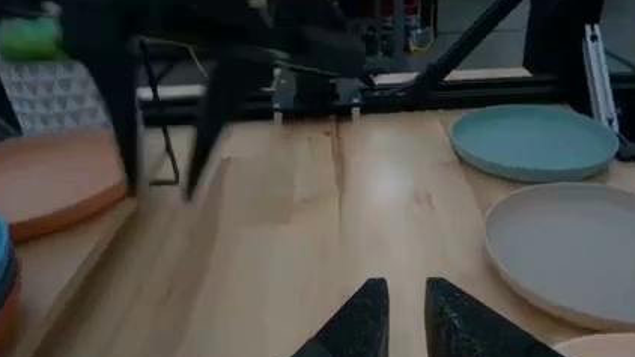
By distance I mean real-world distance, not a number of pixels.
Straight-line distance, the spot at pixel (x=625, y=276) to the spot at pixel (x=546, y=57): 18 inches.
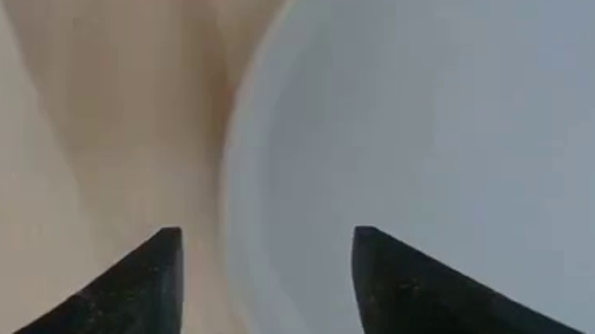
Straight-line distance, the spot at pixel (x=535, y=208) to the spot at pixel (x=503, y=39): 2 inches.
